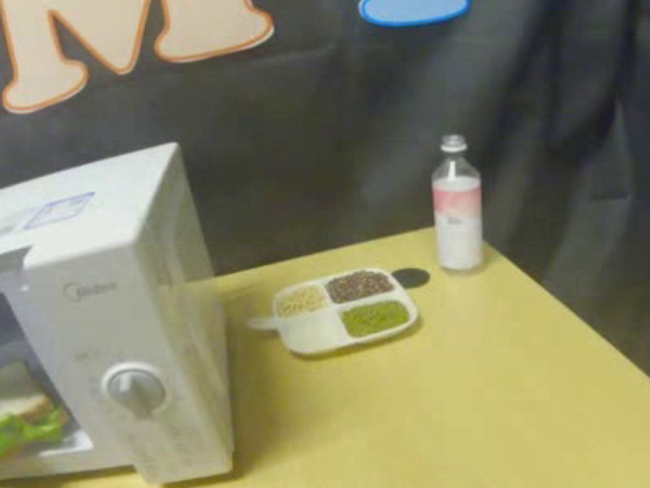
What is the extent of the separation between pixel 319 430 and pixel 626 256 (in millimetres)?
725

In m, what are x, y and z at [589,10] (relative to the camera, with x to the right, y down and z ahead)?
(0.412, -0.438, 0.679)

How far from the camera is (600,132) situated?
79.3 centimetres

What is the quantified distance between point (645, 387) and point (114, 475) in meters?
0.496

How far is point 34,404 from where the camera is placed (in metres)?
0.388

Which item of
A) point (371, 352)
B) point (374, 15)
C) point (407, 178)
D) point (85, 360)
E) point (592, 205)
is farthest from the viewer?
point (592, 205)

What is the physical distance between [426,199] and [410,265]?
0.135m

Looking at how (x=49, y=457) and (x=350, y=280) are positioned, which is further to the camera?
(x=350, y=280)

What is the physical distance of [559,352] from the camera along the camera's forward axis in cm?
46.8

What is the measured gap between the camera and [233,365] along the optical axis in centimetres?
53.8

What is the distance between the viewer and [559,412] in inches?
15.48

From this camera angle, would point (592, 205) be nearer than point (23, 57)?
No

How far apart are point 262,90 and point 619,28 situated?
1.930 ft

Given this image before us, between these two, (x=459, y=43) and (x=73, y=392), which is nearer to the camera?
(x=73, y=392)

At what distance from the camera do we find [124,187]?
39.0 cm

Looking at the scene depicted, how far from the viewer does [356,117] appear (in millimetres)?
686

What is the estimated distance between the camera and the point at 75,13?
0.532 m

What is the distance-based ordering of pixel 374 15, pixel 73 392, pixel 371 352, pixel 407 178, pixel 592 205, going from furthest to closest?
1. pixel 592 205
2. pixel 407 178
3. pixel 374 15
4. pixel 371 352
5. pixel 73 392

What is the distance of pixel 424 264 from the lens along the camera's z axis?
68.3 cm

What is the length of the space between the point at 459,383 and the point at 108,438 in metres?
0.321

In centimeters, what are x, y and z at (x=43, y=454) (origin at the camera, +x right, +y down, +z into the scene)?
(-26.0, 20.8, 38.7)

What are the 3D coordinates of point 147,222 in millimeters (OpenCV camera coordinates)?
(-113, -18, 318)

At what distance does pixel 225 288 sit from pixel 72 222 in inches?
15.39
